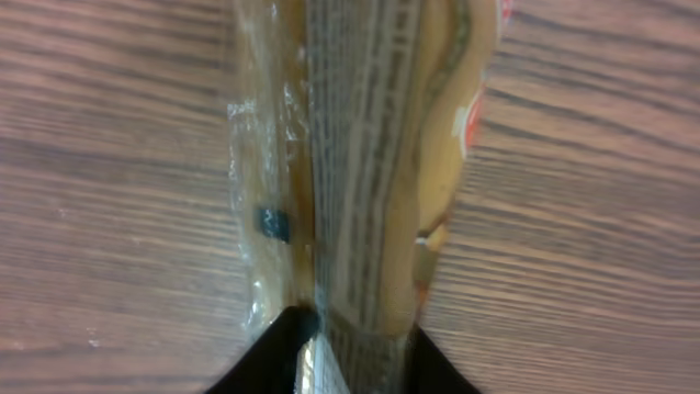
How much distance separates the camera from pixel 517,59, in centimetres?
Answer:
~10.9 cm
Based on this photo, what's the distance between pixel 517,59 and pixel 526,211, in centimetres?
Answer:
~5.3 cm
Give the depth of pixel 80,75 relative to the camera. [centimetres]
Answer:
~10.9 cm
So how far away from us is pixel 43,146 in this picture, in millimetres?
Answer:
~118 mm
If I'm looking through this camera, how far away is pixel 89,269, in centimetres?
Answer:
~13.8 cm
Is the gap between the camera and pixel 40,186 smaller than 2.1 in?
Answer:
no
